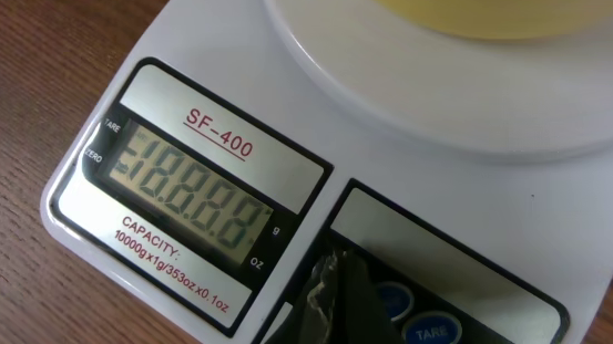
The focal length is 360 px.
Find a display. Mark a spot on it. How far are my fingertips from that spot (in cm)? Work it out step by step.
Where the fingertips would meet: pixel (344, 272), depth ≈ 9.5 cm
Display: pixel (190, 194), depth ≈ 10.4 cm
Forward = object depth − fingertip depth = 10.4 − 9.5 = 0.9 cm
Right of the fingertips ≈ -4.5 cm
Down from the fingertips ≈ -2.0 cm
Total distance = √(forward² + right² + down²) = √(0.9² + (-4.5)² + (-2.0)²) = 5.0 cm
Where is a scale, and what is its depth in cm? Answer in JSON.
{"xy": [234, 163], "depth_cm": 10.4}
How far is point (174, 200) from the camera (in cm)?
10.4
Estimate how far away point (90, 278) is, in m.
0.12
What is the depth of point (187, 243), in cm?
10.3
